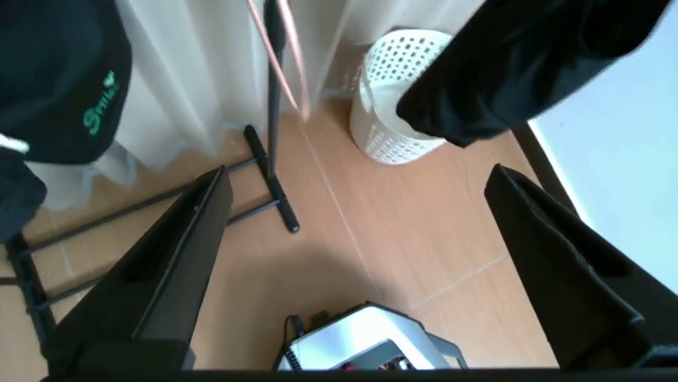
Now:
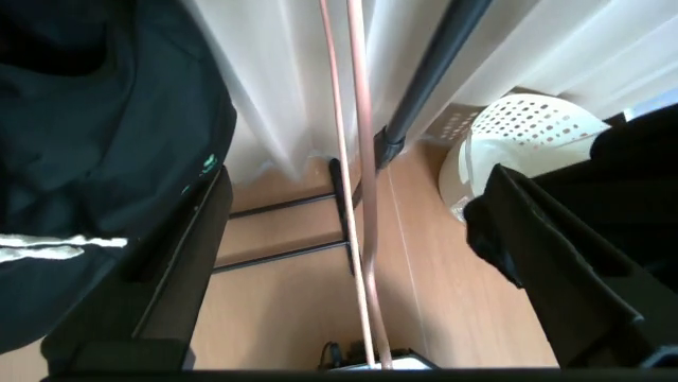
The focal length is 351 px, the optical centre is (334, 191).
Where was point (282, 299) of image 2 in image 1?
[224, 272]
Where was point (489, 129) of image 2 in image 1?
[384, 74]
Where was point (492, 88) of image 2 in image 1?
[373, 23]
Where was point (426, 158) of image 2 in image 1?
[336, 115]
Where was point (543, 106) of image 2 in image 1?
[421, 40]
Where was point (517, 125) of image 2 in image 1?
[405, 65]
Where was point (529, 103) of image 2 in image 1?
[409, 39]
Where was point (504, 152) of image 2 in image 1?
[402, 94]
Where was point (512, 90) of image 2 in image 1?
[392, 29]
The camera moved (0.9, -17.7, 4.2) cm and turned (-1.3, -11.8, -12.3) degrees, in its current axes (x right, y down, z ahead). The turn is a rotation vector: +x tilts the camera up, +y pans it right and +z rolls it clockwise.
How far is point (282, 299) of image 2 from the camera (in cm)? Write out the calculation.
Same point in image 1: (224, 272)
Lens distortion: small
Without the rotation = (224, 272) rotated by (1.3, 11.8, 12.3) degrees = (286, 244)
Shift in y = 244 - 299 = -55 px
Pixels from centre = 244 - 191 = 53 px
Depth = (focal length * move down - pixels from centre * move ahead) / shift = (351 * (-17.7) - 53 * 4.2) / (-55) = (-6212.7 - 222.6) / (-55) = -6435.3 / (-55) = 117.0 cm
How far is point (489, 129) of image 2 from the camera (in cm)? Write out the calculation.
Same point in image 1: (384, 74)
Lens distortion: small
Without the rotation = (384, 74) rotated by (1.3, 11.8, 12.3) degrees = (488, 80)
Shift in y = 80 - 129 = -49 px
Pixels from centre = 80 - 191 = -111 px
Depth = (focal length * move down - pixels from centre * move ahead) / shift = (351 * (-17.7) - (-111) * 4.2) / (-49) = (-6212.7 - (-466.2)) / (-49) = -5746.5 / (-49) = 117.3 cm
